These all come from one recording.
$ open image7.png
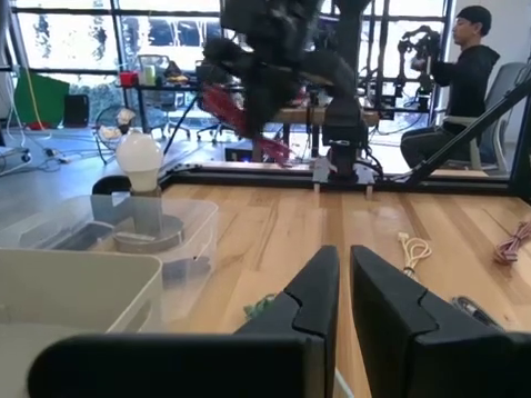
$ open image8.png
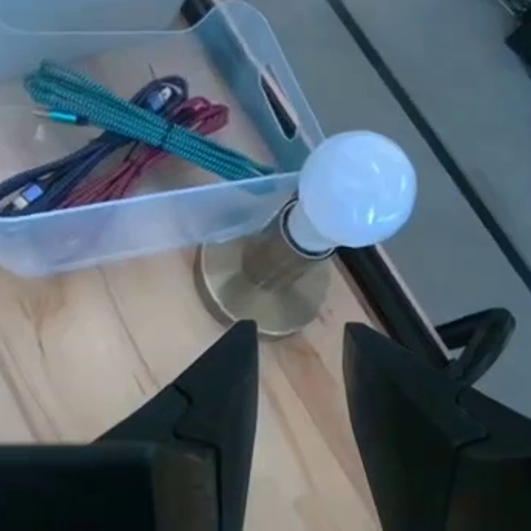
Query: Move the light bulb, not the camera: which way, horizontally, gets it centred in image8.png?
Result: left
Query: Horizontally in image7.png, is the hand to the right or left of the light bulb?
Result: right
